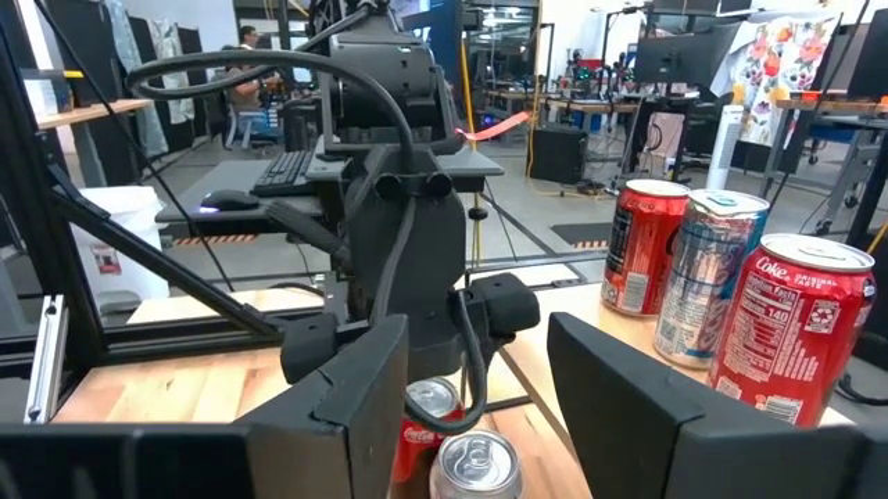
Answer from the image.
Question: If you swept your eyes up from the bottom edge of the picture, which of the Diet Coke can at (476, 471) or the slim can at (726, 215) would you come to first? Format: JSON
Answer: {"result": "the Diet Coke can"}

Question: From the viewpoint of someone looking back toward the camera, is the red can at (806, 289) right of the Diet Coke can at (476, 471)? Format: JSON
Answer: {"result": "no"}

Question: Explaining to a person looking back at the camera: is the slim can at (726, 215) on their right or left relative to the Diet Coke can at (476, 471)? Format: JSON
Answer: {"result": "left"}

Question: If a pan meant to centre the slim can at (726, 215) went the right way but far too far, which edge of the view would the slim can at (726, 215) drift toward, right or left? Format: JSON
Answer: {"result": "left"}

